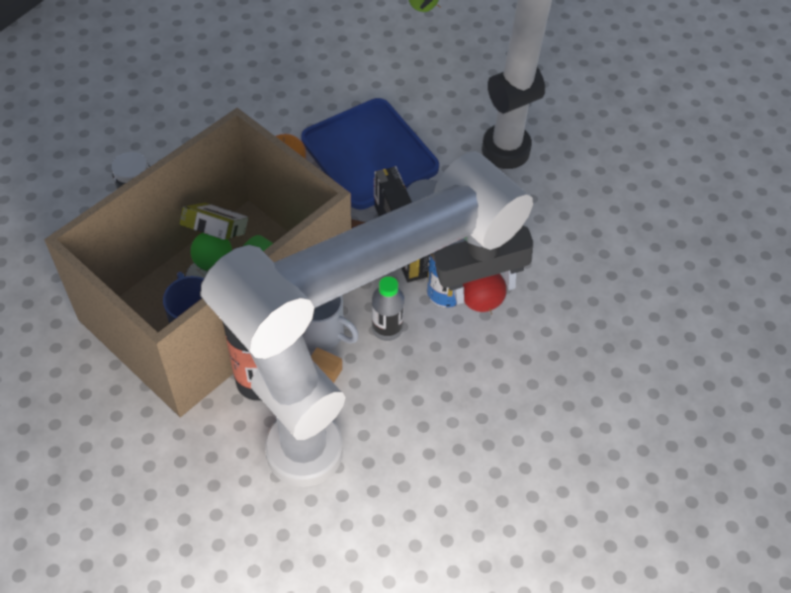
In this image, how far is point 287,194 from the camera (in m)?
1.730

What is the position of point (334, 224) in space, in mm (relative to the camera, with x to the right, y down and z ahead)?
(-95, -112, 1619)

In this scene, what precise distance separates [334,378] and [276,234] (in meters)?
0.314

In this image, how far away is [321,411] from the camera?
55.36 inches

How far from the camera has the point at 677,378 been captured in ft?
5.507

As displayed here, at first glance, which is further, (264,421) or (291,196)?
(291,196)

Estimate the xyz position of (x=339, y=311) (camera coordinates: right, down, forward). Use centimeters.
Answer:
(-8.8, 2.4, 163.2)

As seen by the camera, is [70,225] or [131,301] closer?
[70,225]

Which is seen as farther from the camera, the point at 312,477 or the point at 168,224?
the point at 168,224

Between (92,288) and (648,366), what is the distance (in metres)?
0.880

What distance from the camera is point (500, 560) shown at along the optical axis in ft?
4.921

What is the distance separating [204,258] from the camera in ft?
5.456

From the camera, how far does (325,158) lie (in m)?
1.922

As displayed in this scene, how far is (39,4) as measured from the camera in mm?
2145

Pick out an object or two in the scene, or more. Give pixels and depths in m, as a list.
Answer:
- tray (368, 149): 1.937 m
- ball (209, 250): 1.660 m

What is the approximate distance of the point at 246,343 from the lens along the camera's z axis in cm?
116.2

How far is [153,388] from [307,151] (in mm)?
560

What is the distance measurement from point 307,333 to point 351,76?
0.635 metres
